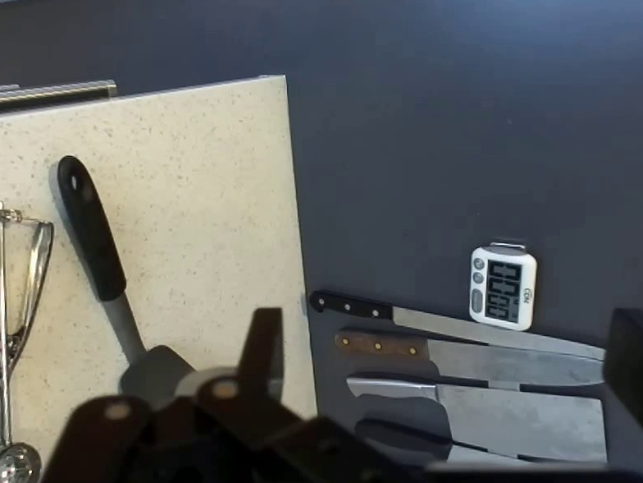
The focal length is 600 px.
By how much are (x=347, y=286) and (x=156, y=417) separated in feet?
1.943

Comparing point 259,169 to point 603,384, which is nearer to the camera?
point 603,384

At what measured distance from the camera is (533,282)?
55.8 centimetres

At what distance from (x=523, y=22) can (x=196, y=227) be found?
0.340 m

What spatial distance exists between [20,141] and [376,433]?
1.699 ft

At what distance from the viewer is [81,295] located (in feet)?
1.530

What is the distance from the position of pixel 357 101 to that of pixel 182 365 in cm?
31.5

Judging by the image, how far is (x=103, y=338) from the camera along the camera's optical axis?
0.488 meters

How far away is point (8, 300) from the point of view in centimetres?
40.8

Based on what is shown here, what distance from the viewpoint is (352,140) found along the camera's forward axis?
0.640 metres

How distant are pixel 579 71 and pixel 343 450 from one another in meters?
0.493

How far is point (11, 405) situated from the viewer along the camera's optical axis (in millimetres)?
424

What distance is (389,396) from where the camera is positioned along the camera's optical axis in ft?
2.315

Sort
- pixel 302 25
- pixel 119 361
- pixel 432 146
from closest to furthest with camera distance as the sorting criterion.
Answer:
pixel 119 361, pixel 432 146, pixel 302 25

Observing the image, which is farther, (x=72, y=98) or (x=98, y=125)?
(x=72, y=98)

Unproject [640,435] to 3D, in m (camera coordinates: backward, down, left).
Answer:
(-0.567, 0.186, -0.306)

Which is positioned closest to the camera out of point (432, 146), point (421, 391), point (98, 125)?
point (98, 125)

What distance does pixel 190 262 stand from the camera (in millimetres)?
564

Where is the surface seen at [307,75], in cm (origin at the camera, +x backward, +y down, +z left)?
(-64.9, -17.6, 1.5)

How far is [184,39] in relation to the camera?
28.81 inches

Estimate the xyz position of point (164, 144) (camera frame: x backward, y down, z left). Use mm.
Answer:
(-525, -84, 136)

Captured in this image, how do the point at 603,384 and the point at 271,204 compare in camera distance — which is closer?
the point at 603,384

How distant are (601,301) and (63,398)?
0.466 meters
